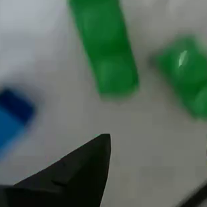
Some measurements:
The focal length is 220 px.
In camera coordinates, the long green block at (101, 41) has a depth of 12.8 centimetres.
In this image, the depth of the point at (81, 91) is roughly 17.4 centimetres.
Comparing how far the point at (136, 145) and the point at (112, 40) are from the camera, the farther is the point at (136, 145).
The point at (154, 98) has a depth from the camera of 18.1 centimetres.
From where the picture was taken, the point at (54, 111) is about 17.9 centimetres away.
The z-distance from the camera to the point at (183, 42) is 16.4 centimetres.
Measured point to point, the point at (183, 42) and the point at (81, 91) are 8.9 centimetres apart.
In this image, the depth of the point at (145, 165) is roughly 20.7 centimetres.
